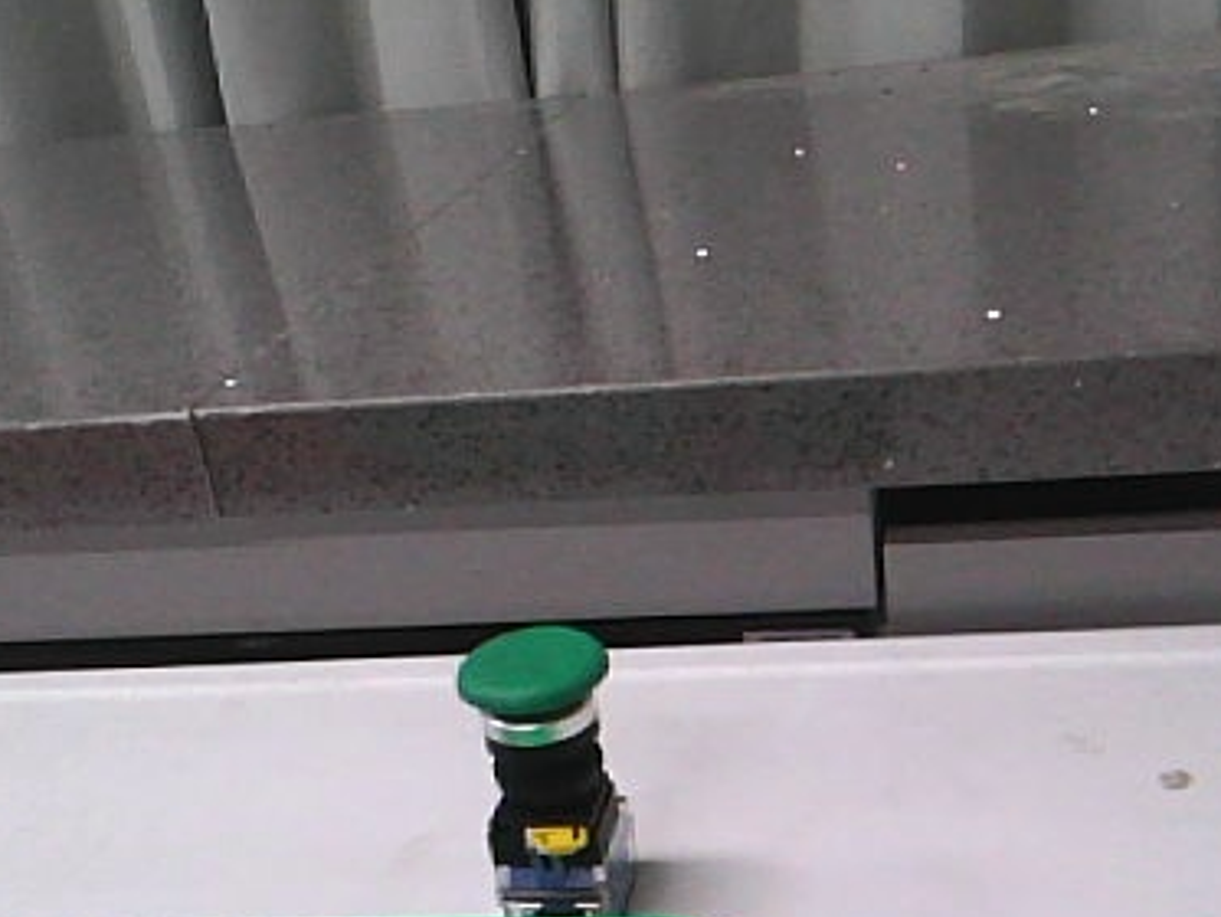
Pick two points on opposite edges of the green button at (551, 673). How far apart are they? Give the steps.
Real size ~ 3.6 cm
Edge pixels: (459, 673), (603, 673)
Size in the image = 603 - 459 = 144 px
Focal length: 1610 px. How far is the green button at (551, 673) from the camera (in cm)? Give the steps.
Depth = focal length * real size / size in the image = 1610 * 3.6 / 144 = 40.2 cm
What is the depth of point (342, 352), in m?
0.594
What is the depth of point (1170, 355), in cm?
48.8
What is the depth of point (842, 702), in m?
0.522
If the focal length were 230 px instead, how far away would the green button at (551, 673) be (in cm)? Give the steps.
Depth = focal length * real size / size in the image = 230 * 3.6 / 144 = 5.8 cm
